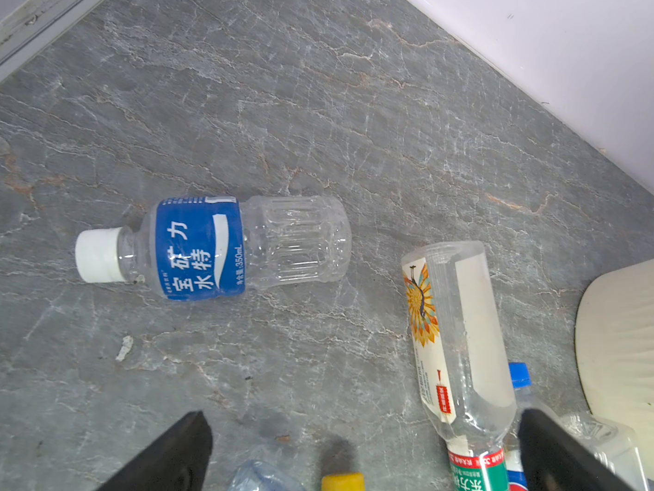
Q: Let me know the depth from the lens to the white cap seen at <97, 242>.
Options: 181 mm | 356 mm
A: 181 mm
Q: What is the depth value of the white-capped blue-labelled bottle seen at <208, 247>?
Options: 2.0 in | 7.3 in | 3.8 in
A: 7.3 in
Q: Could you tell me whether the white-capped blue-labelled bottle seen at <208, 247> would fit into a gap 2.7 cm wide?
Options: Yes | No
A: No
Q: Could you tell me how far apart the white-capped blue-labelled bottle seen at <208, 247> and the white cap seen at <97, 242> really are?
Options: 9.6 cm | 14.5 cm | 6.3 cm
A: 6.3 cm
